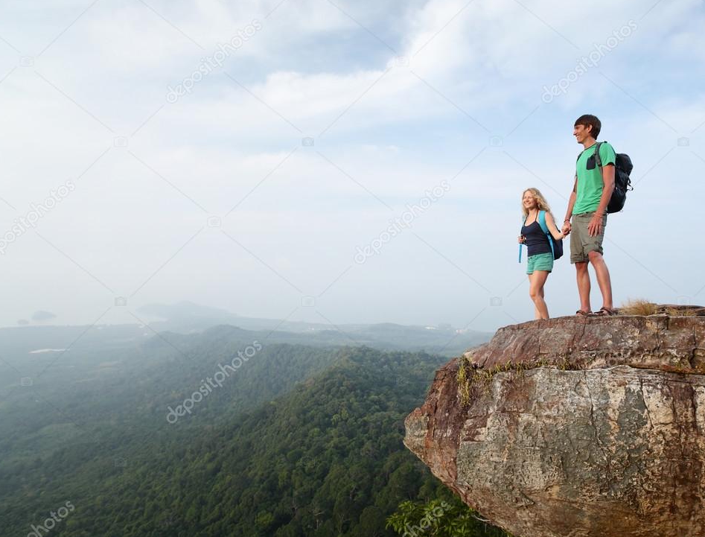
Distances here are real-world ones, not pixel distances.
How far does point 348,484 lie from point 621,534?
5019cm

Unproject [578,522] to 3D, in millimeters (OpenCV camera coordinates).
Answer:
(2800, 3147, 4795)

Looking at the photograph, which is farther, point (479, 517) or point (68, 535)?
point (68, 535)

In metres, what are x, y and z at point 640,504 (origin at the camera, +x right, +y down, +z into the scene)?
(3.31, 2.71, 4.42)

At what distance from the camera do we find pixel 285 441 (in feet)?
212

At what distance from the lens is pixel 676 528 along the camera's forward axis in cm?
439

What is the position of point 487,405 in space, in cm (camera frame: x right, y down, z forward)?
(193, 196, 555)

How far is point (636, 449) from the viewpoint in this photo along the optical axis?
14.5 ft

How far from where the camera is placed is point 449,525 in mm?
9208

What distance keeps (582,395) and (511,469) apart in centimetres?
135

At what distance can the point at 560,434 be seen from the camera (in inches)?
189

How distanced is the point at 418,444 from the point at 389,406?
2810 inches

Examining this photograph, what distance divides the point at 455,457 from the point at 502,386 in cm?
126

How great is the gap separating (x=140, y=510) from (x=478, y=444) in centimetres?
7346

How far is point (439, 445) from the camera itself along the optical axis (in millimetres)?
5954

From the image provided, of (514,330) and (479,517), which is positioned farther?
(479,517)

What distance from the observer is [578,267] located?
6084mm

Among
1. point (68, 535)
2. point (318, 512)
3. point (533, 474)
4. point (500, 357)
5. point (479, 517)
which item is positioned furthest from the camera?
point (68, 535)

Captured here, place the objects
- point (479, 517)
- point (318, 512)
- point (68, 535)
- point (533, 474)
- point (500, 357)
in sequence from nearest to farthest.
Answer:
point (533, 474), point (500, 357), point (479, 517), point (318, 512), point (68, 535)

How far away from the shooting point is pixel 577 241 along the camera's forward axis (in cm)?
594

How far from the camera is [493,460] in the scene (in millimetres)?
5262

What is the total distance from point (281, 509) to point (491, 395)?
5400 centimetres
